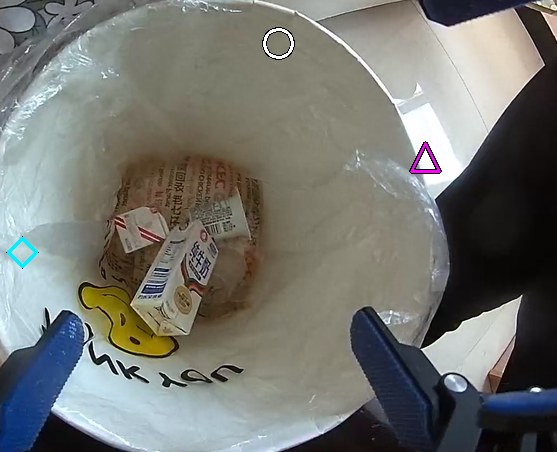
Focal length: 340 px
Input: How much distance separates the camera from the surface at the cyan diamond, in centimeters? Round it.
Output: Approximately 14 cm.
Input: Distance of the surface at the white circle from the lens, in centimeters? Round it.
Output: Approximately 19 cm.
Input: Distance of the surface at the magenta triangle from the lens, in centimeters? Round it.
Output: Approximately 61 cm.
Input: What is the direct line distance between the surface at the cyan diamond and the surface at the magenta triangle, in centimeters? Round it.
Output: Approximately 65 cm.
